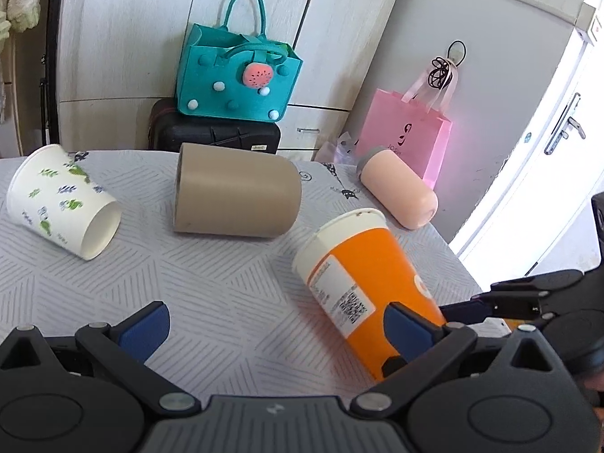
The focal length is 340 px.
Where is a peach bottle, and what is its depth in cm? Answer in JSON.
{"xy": [399, 192], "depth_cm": 40.0}
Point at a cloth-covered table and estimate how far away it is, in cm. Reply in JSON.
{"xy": [202, 273], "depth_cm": 27.0}
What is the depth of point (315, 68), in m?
1.06
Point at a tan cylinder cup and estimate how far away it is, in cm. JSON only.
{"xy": [233, 196], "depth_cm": 26.8}
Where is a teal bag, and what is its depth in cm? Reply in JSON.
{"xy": [238, 75], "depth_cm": 75.9}
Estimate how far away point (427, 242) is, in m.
0.41
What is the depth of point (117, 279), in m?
0.24
